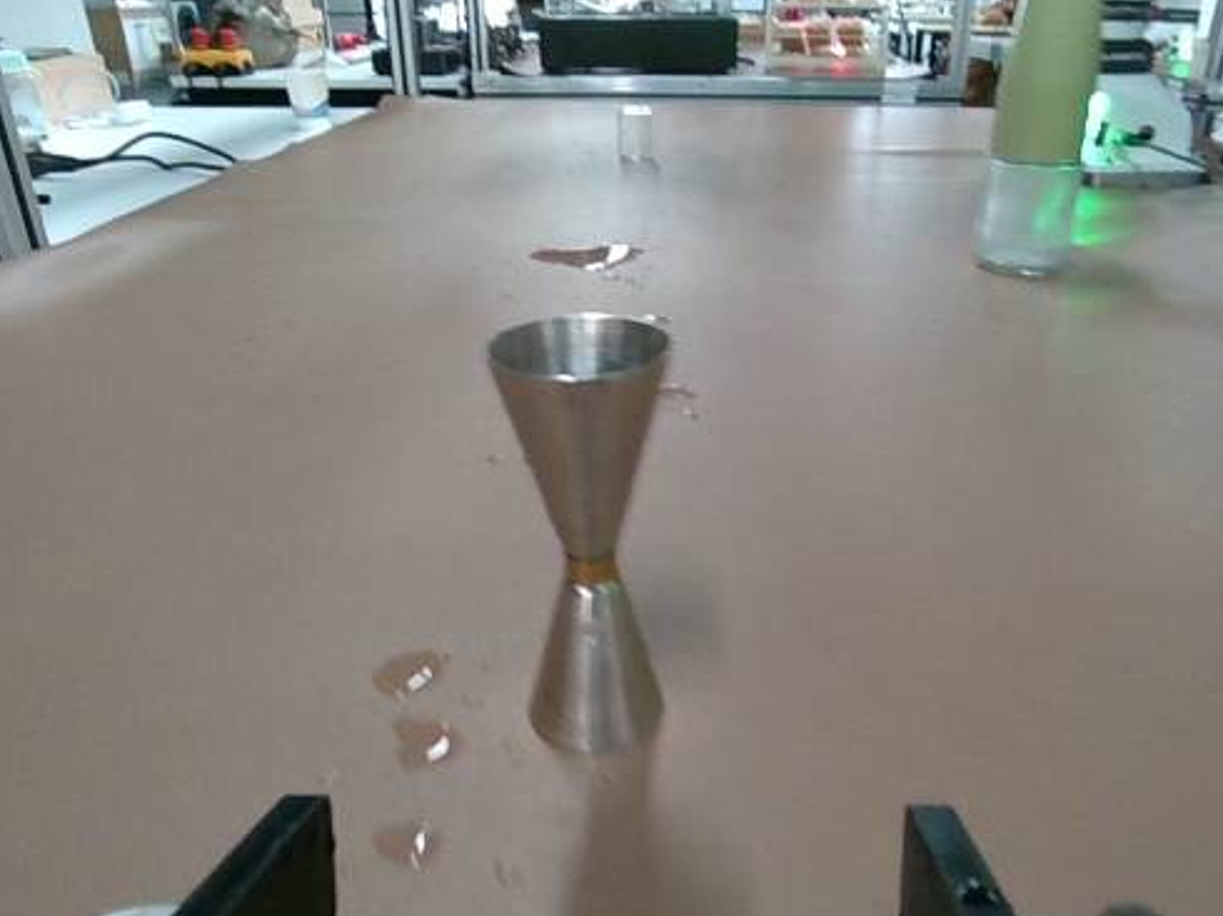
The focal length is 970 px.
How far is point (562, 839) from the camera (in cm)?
25.3
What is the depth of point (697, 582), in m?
0.36
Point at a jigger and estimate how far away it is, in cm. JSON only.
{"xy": [585, 525], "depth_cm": 25.6}
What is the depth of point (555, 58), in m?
2.32
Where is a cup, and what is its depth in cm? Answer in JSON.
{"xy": [637, 131], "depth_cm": 120.6}
